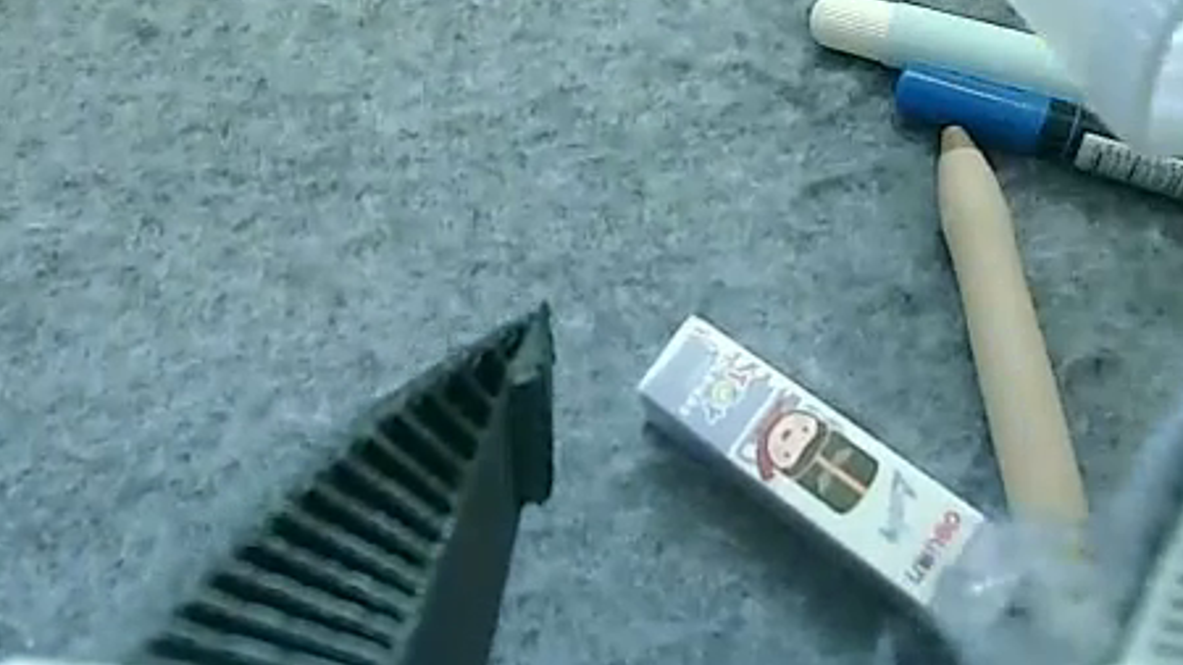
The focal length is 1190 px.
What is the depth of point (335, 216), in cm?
22.4
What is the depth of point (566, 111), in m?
0.228
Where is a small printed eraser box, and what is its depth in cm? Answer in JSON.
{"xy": [808, 461], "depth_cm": 17.4}
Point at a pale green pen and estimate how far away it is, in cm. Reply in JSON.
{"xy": [926, 32], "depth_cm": 21.7}
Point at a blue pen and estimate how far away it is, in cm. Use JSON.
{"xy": [1005, 116], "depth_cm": 20.7}
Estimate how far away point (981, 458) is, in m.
0.185
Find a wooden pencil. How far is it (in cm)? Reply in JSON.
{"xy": [1010, 327], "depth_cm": 18.8}
